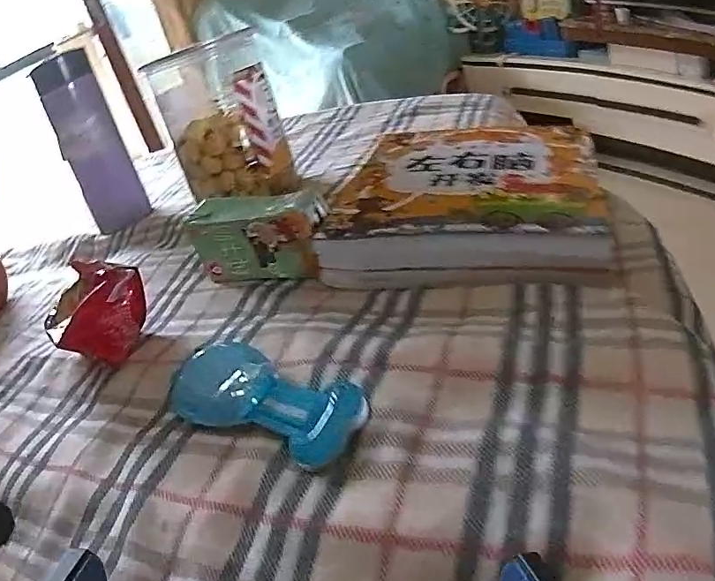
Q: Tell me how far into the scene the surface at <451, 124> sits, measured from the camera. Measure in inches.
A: 19.4 inches.
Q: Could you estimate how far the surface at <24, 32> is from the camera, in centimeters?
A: 261.8 centimeters.
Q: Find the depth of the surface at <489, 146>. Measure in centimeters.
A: 35.8 centimeters.
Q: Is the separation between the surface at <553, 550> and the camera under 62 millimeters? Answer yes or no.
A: No.
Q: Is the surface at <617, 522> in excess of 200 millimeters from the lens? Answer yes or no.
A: No.
